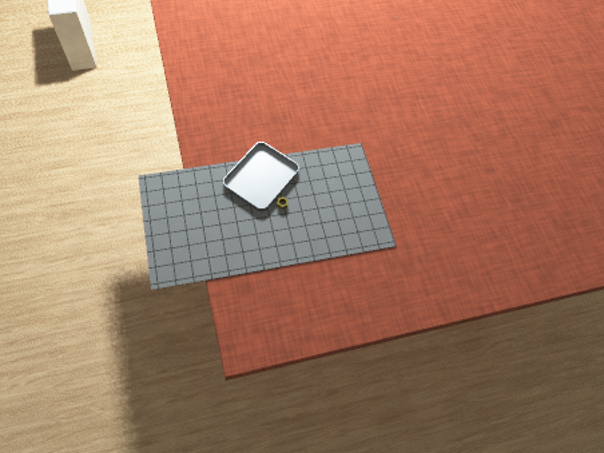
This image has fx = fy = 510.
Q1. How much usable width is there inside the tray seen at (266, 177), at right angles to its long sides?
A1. approximately 9.7 cm

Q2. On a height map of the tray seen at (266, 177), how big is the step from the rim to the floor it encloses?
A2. approximately 1.0 cm

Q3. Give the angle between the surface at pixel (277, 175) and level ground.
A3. approximately 0 degrees

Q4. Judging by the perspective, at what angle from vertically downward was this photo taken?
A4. approximately 27 degrees

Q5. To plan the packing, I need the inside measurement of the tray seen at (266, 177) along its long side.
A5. approximately 12.1 cm

